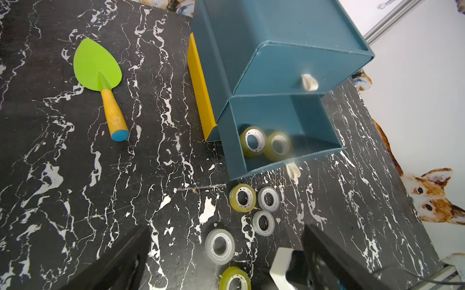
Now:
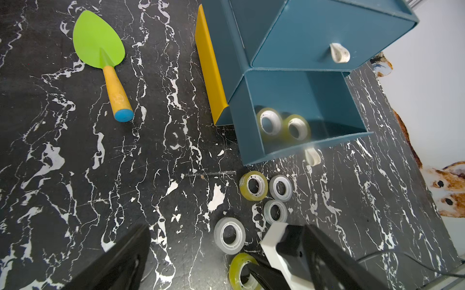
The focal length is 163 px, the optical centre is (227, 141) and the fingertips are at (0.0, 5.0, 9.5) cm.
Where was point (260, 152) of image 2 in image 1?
[243, 169]
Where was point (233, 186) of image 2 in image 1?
[223, 198]
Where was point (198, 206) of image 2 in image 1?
[189, 218]
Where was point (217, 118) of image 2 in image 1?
[208, 135]
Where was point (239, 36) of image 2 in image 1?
[223, 68]
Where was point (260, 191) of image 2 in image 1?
[248, 202]
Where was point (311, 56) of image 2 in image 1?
[286, 84]
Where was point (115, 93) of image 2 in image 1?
[113, 114]
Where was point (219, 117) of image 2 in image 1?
[209, 134]
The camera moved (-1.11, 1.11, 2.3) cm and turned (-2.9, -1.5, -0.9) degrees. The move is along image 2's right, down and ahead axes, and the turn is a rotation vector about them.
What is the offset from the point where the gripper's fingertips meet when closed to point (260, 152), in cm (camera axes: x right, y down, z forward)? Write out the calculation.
Match in image 1: (243, 169)
Lens distortion: small, but non-square pixels can throw off triangulation
Depth ≈ 17.6 cm
Right of the camera = (x - centre x) · depth / focal length = (260 - 227) · 17.6 / 163 = 3.6 cm
Down from the camera = (y - centre y) · depth / focal length = (152 - 141) · 17.6 / 163 = 1.2 cm
Offset = (right, down, depth) - fingertips = (3.6, 1.2, 17.6) - (0.0, 5.0, 9.5) = (3.6, -3.8, 8.1) cm
If I closed now, would that point be between the fingertips? no
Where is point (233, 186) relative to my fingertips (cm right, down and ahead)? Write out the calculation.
Match in image 1: (223, 198)
Lens distortion: small
Corrected for the turn = (223, 198) rotated by (2.9, 1.5, 0.9) degrees = (226, 189)
Shift in x = 226 - 233 = -7 px, too small to triangulate
Depth ≈ 28.8 cm
Right of the camera ≈ 1.1 cm
Down from the camera ≈ 7.4 cm
Offset = (right, down, depth) - fingertips = (1.1, 7.4, 28.8) - (0.0, 5.0, 9.5) = (1.1, 2.4, 19.3) cm
If I closed now, would that point be between the fingertips? no
